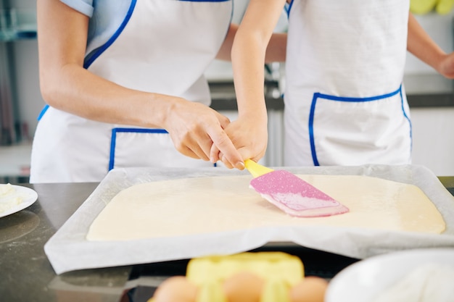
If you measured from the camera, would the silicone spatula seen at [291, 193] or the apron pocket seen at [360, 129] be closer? silicone spatula
